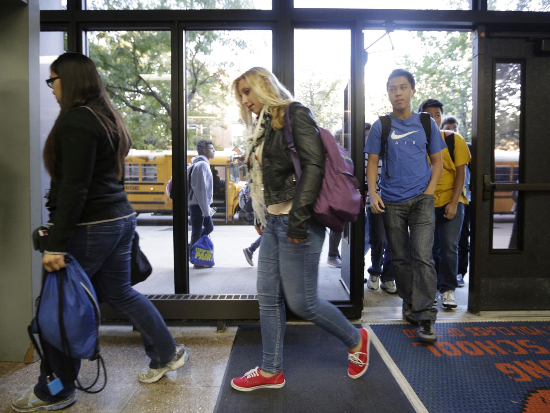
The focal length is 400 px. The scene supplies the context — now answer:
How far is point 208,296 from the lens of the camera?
3.23 meters

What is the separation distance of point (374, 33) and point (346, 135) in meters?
0.87

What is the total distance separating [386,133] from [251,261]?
1.83 m

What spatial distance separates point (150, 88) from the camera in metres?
3.35

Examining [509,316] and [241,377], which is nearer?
[241,377]

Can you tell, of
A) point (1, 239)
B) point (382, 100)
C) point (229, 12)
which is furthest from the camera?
point (382, 100)

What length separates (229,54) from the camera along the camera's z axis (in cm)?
336

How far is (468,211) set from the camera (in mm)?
4358

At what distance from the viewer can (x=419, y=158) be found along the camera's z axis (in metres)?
3.03

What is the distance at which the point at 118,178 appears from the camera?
2.12 m

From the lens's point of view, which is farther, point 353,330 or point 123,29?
point 123,29

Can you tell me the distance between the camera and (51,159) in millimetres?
1971

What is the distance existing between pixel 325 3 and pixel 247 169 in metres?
1.81

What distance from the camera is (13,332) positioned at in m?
2.65

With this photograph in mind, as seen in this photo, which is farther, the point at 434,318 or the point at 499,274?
the point at 499,274

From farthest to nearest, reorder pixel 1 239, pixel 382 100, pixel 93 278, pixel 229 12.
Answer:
1. pixel 382 100
2. pixel 229 12
3. pixel 1 239
4. pixel 93 278

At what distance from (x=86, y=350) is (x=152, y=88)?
2.20m

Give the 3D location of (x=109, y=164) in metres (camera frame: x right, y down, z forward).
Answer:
(-0.84, -0.21, 2.05)

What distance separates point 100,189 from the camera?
79.5 inches

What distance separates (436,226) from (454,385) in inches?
70.9

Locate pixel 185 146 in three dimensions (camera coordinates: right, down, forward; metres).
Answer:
(-0.73, -0.49, 3.29)

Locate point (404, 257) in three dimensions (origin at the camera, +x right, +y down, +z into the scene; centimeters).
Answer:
(102, 40, 315)

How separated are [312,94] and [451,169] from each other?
4.59 ft
